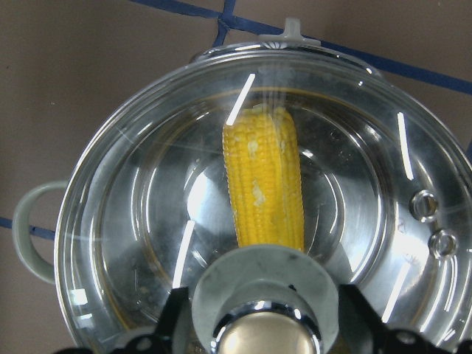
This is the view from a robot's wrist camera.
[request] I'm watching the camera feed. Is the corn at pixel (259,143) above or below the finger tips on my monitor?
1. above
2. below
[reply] 1. above
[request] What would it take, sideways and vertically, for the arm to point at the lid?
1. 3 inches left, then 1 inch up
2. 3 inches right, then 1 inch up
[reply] 1. 3 inches left, then 1 inch up
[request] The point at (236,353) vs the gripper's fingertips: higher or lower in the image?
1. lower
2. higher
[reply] 1. lower
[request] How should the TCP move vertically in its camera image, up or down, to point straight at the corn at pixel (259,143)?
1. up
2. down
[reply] 1. up
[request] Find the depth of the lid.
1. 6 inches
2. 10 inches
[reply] 2. 10 inches
